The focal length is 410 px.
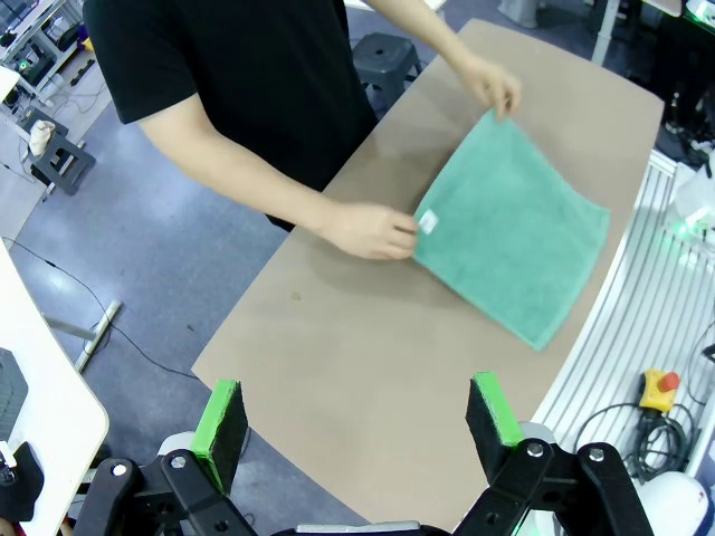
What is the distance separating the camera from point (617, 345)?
29.73 inches

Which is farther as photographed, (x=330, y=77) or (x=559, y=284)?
(x=330, y=77)

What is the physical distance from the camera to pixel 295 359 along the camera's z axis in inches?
29.70

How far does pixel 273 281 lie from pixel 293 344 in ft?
0.46

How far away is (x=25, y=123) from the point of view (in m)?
2.41

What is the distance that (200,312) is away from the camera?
1.86 m

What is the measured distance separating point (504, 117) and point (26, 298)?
143.5cm

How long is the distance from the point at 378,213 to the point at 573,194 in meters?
0.41

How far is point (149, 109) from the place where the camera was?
508 millimetres

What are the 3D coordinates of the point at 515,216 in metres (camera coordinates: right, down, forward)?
(0.297, -0.110, 0.710)

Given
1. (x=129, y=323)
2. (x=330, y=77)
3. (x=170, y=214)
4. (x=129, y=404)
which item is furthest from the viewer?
(x=170, y=214)

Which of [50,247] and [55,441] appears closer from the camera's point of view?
[55,441]

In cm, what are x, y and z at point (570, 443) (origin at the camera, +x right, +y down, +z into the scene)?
(44.7, 35.1, 71.3)

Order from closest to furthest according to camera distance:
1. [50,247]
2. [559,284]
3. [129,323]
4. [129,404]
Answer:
[559,284]
[129,404]
[129,323]
[50,247]

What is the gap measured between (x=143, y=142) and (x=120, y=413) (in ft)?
5.83

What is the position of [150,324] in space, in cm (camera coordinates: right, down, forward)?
(-106.2, 25.5, 191.0)

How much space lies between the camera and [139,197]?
2246 mm

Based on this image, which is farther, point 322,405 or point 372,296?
point 372,296

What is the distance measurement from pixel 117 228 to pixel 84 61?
2800 mm

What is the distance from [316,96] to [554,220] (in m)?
0.51

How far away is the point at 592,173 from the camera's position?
2.477 feet

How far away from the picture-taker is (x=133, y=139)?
8.127 feet

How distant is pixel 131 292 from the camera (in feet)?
6.60
